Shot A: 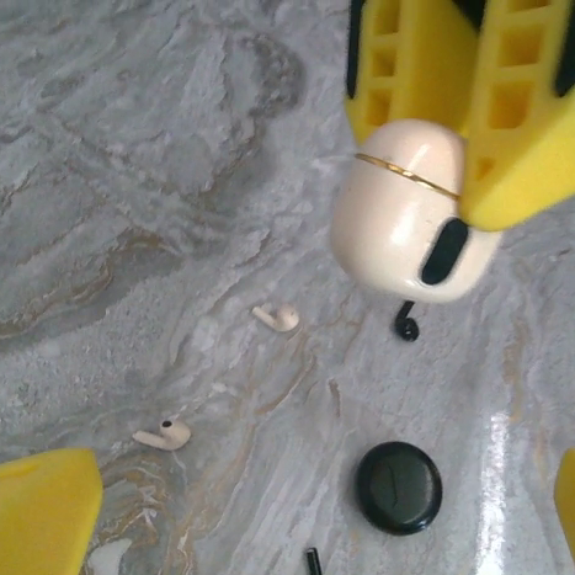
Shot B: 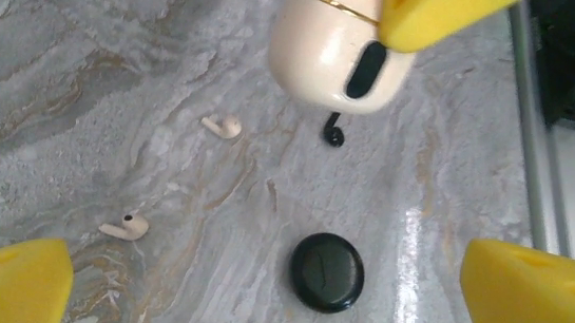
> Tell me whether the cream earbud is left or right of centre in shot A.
left
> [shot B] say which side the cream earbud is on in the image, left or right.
left
